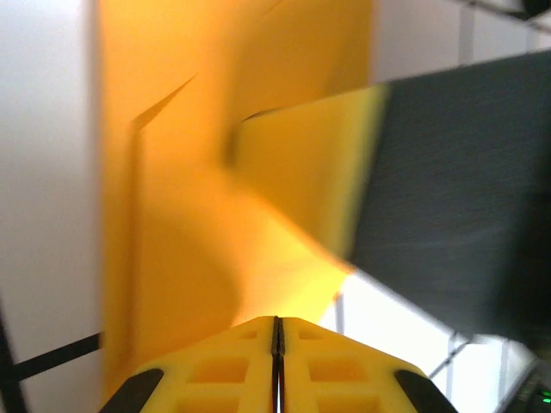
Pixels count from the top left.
> Which has the larger depth value, the surface at (335,89) or the surface at (242,138)?
The surface at (335,89)
> is the surface at (245,25) behind the surface at (371,199) depth-wise
Write 1 for yes and 0 for no.
1
> The surface at (281,341) and the surface at (99,226): distance? Answer in centimeters.
4.8 centimeters
> distance from camera to the surface at (281,341)? Answer in centimeters.
7.7 centimeters
